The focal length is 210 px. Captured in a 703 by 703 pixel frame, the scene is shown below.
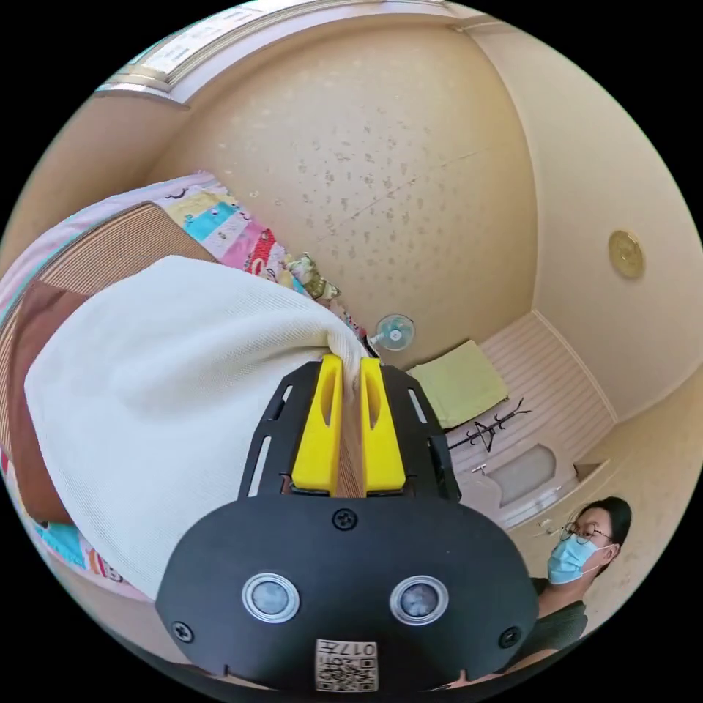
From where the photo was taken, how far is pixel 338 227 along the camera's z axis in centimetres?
145.2

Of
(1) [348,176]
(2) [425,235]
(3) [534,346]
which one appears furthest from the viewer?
(3) [534,346]

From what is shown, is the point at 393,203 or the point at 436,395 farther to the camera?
the point at 436,395

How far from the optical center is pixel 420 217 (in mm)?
1491

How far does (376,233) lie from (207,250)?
1.33 meters

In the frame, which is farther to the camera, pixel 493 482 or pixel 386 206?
pixel 493 482

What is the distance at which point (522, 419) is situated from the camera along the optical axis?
2.28 meters

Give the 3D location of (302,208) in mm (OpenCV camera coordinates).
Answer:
(-383, -1124, 1278)

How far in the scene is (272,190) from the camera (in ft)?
3.65

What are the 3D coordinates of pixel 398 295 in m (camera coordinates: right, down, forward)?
(0.462, -0.665, 2.084)

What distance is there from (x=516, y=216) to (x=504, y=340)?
6.590 feet

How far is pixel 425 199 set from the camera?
1371mm

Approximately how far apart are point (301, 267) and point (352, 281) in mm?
597

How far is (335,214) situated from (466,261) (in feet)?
4.75

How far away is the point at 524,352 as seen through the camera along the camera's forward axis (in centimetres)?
262.5

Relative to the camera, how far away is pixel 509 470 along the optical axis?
2.09 metres

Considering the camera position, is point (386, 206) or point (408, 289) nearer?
point (386, 206)

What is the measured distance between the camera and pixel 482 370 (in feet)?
8.48

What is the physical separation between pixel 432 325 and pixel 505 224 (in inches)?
60.03

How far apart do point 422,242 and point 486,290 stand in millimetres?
1231

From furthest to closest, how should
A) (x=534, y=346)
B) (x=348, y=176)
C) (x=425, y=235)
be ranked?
1. (x=534, y=346)
2. (x=425, y=235)
3. (x=348, y=176)

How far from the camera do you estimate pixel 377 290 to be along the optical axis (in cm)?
198.3

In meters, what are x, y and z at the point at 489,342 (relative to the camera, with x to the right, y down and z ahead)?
(2.271, -0.277, 3.027)
